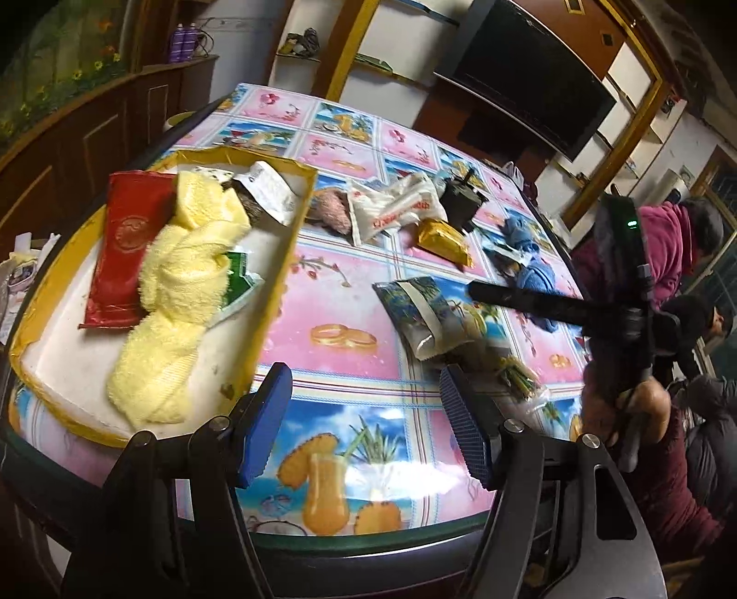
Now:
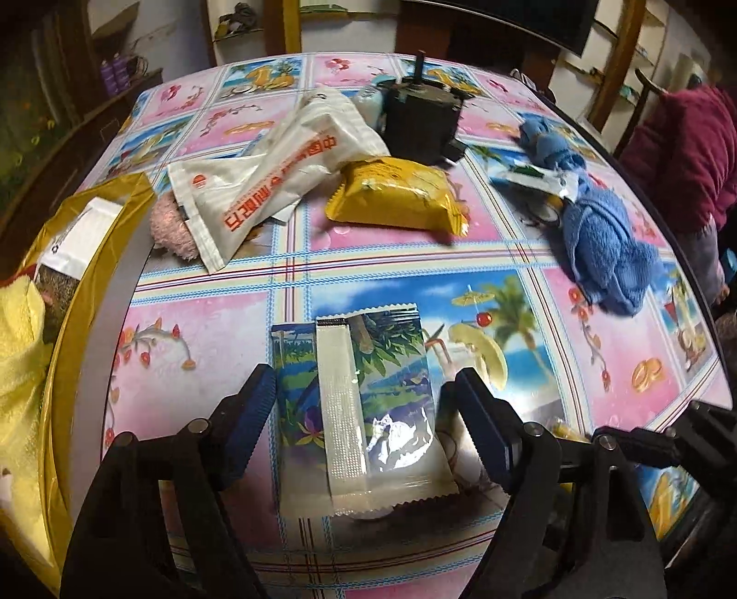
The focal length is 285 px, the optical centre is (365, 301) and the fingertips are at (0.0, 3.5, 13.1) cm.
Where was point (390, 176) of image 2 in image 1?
[446, 231]
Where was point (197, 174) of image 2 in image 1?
[357, 190]
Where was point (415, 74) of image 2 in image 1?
[463, 180]
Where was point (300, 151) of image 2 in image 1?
[413, 205]
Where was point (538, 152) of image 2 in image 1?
[512, 238]
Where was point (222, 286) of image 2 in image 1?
[362, 254]
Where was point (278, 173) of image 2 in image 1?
[402, 211]
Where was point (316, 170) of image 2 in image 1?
[413, 216]
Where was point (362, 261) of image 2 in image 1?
[427, 266]
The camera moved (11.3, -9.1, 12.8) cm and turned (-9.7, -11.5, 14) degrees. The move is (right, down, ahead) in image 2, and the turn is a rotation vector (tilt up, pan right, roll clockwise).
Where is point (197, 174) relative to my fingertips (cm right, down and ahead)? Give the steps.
Same point in image 1: (357, 190)
Lens distortion: too large to triangulate
Depth by eye ≈ 13.6 cm
Right of the camera ≈ -10.0 cm
Down from the camera ≈ -7.6 cm
Offset = (right, down, depth) − fingertips = (-10.0, -7.6, 13.6) − (0.0, 3.5, 13.1) = (-10.0, -11.1, 0.5) cm
Between the fingers? no
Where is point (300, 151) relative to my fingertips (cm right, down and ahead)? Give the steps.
Same point in image 1: (413, 205)
Lens distortion: too large to triangulate
Depth by eye ≈ 13.7 cm
Right of the camera ≈ -3.5 cm
Down from the camera ≈ -8.2 cm
Offset = (right, down, depth) − fingertips = (-3.5, -8.2, 13.7) − (0.0, 3.5, 13.1) = (-3.5, -11.7, 0.6) cm
Between the fingers? no
